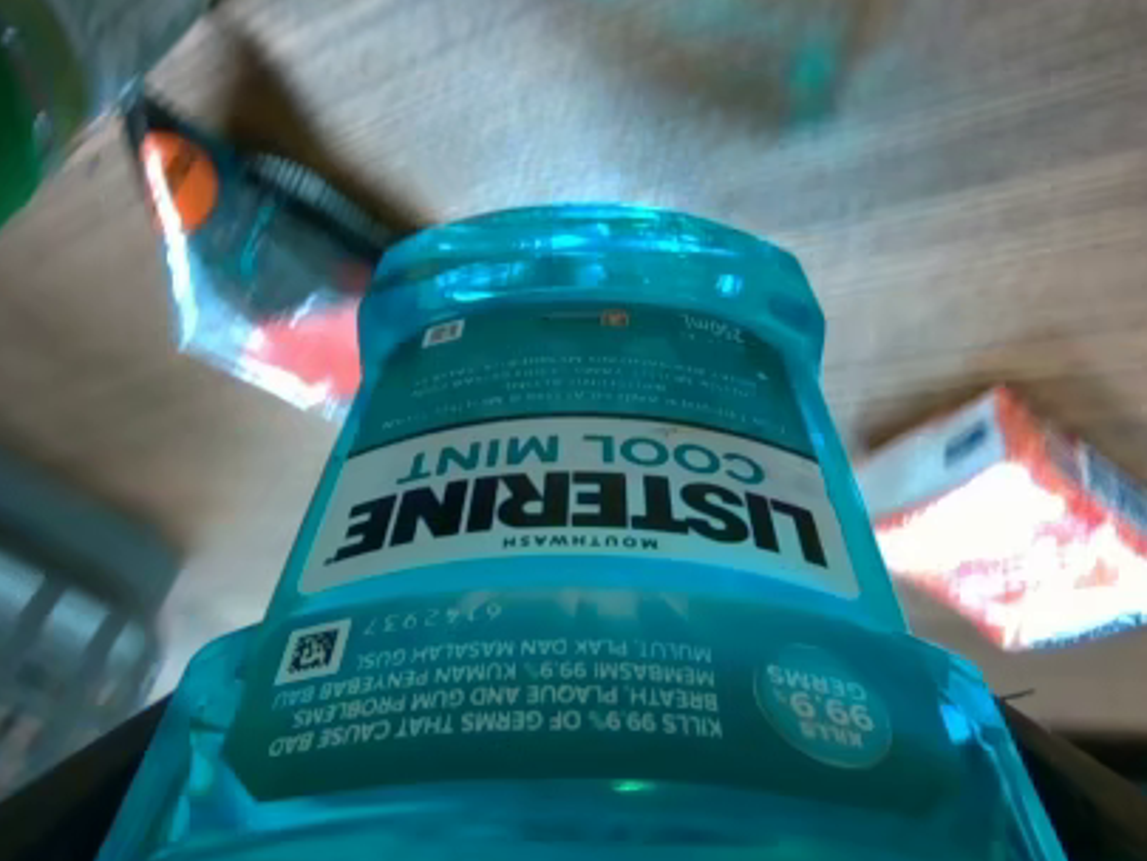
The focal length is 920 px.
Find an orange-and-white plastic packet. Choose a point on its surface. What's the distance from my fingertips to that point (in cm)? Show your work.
Where the fingertips would meet: at (586, 734), depth ≈ 9.5 cm
Orange-and-white plastic packet: at (1029, 536), depth ≈ 21.3 cm
Ahead = object depth - fingertip depth = 21.3 - 9.5 = 11.8 cm
Right of the fingertips ≈ 10.3 cm
Down from the fingertips ≈ -0.2 cm
Total distance = √(ahead² + right² + down²) = √(11.8² + 10.3² + (-0.2)²) = 15.7 cm
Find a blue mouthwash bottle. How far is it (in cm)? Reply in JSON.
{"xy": [581, 695], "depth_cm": 6.6}
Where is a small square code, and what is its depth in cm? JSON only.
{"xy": [318, 641], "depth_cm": 7.5}
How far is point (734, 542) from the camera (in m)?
0.084
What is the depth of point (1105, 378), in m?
0.207
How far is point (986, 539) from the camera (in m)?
0.217
